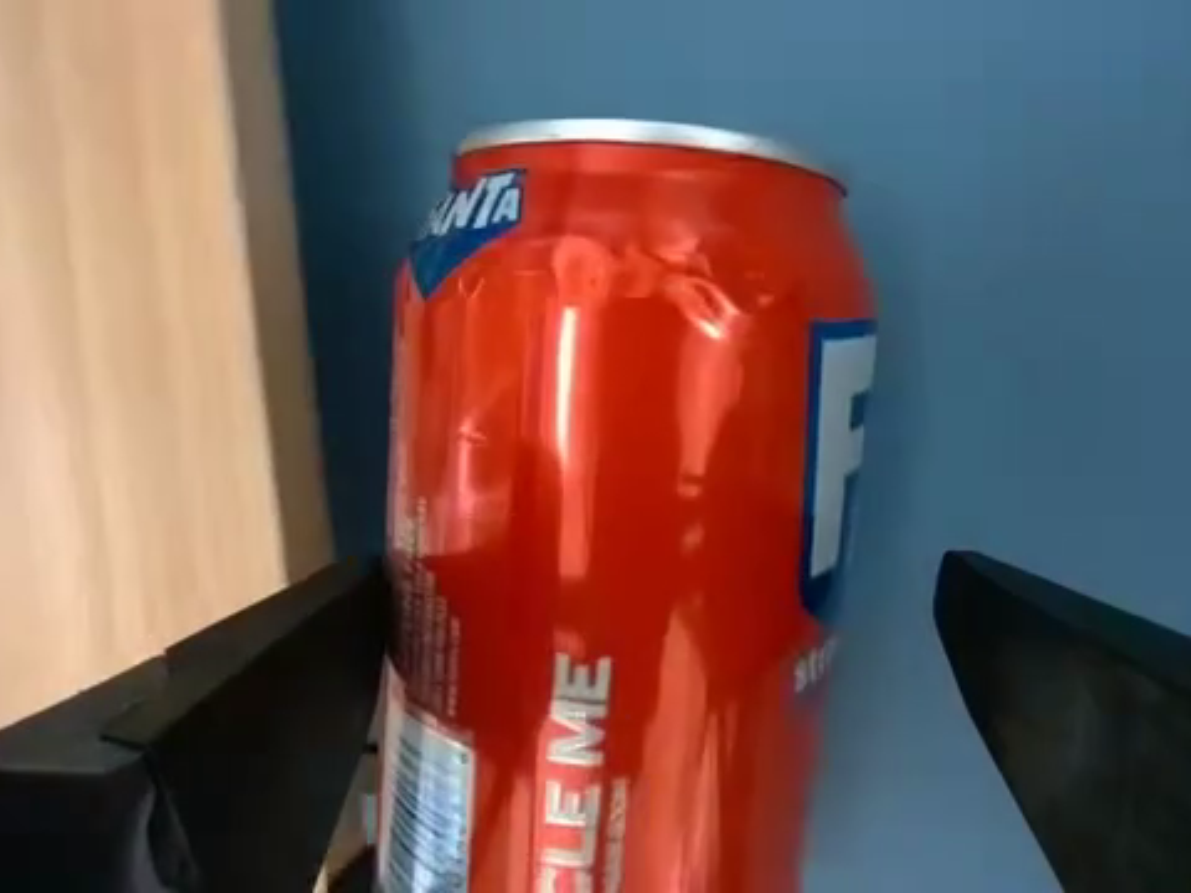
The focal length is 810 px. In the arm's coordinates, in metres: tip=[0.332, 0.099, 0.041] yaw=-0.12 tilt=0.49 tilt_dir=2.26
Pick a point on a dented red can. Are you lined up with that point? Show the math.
Dented red can: pixel (624, 472)
Going straight down, the gripper lands at: (667, 595)
Gap right in the image ≈ 0.005 m, ignoring height (the point only appears left of the landing spot because of the viewpoint)
Gap up in the image ≈ 0.018 m
Image right, in the arm's axes = (cos(yaw), sin(yaw)) = (cos(-0.12), sin(-0.12)) = (0.993, -0.120)
Image up, in the arm's axes = (-sin(yaw), cos(yaw)) = (0.120, 0.993)
Move = gap right × image right + gap up × image up = 0.005 × (0.993, -0.120) + 0.018 × (0.120, 0.993) = (0.007, 0.017) m
New position = tip + move = (0.332, 0.099) + (0.007, 0.017) = (0.339, 0.116) m
Distance to move = √(0.007² + 0.017²) = 0.018 m
Lined up (within 0.02 m)? 0.018 < 0.02, so yes
